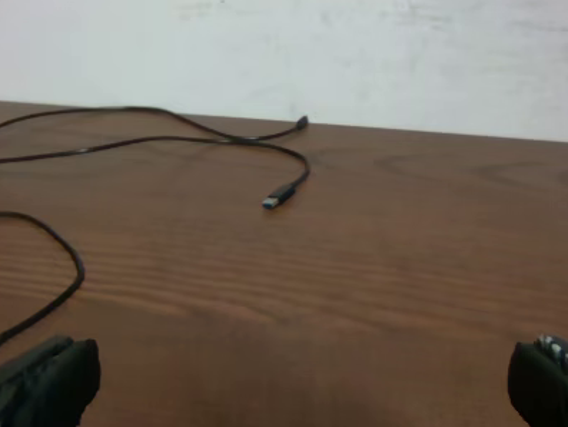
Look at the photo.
Depth estimate for the spot at pixel (199, 271), please. Tell me briefly. Answer: The camera is 36.8 cm from the spot at pixel (199, 271).
Judging from the image, how far is the spot at pixel (243, 383) from the pale white wall located at (421, 26)? Tell me briefly. Answer: Around 44.5 cm.
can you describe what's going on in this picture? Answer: a brown wood-grain table sits against a white wall, with thin black cables lying across its left side. dark gripper fingers poke in at the two bottom corners, and the right half of the table is mostly empty.
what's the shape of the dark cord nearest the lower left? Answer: it bends around in a curve, sort of like a hook.
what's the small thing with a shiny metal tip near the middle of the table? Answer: it's the plug on the end of a black cable, and it looks like a usb connector.
